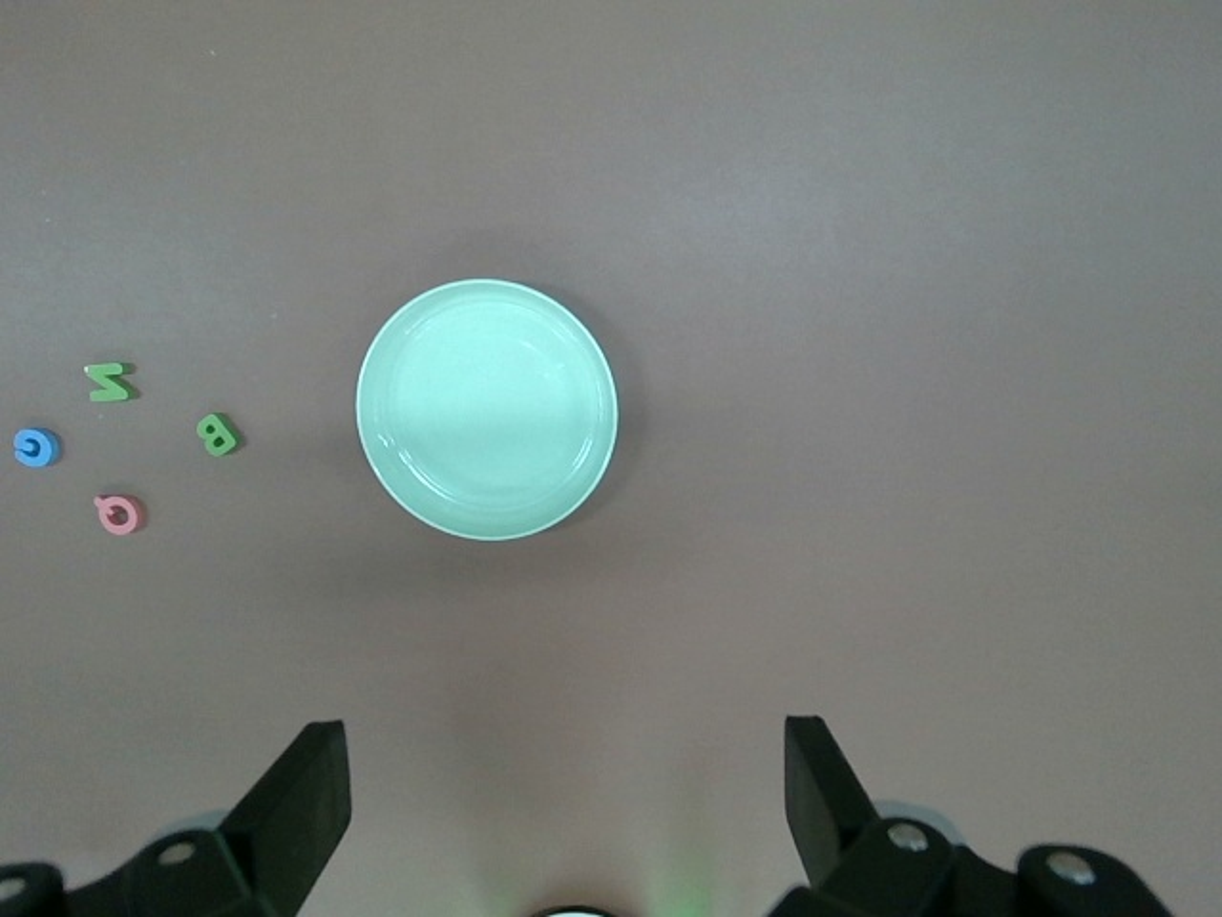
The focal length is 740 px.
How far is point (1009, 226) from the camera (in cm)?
53.5
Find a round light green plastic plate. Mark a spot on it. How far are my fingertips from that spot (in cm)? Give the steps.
Where the fingertips would meet: pixel (566, 730), depth ≈ 16.4 cm
Round light green plastic plate: pixel (485, 390), depth ≈ 57.4 cm
Forward = object depth - fingertip depth = 57.4 - 16.4 = 41.0 cm
Right of the fingertips ≈ -9.0 cm
Down from the fingertips ≈ -11.5 cm
Distance = √(forward² + right² + down²) = √(41.0² + (-9.0)² + (-11.5)²) = 43.5 cm
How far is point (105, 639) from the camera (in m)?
0.64
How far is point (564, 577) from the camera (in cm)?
60.7
